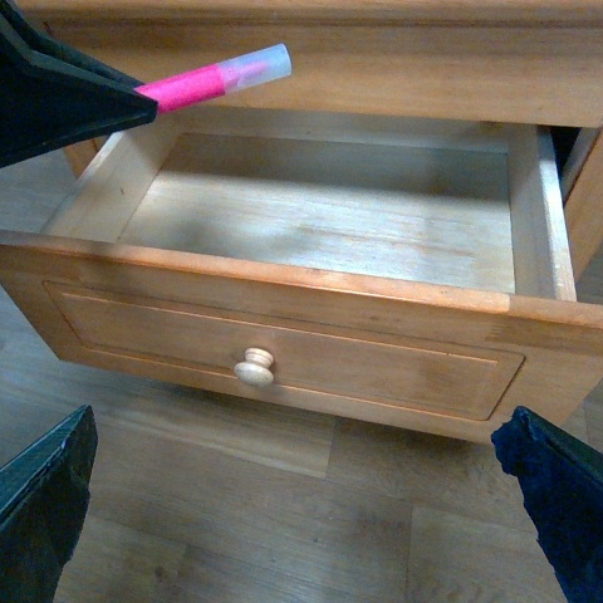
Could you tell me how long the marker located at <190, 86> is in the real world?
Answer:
70 mm
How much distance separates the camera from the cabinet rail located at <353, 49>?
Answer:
312 mm
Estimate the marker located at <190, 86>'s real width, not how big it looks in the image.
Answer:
15 mm
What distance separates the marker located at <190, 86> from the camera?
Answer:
242 mm
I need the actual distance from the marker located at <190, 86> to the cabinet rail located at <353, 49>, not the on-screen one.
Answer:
129 mm
